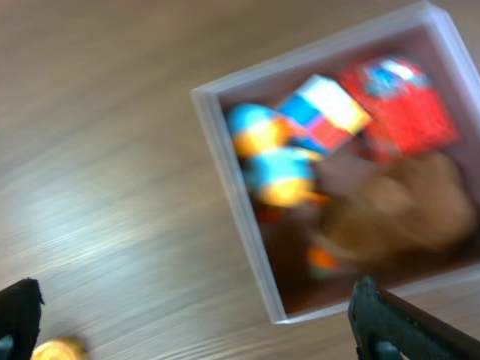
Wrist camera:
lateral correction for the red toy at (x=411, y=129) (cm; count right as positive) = +17.6
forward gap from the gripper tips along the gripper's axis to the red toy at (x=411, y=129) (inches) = 7.4
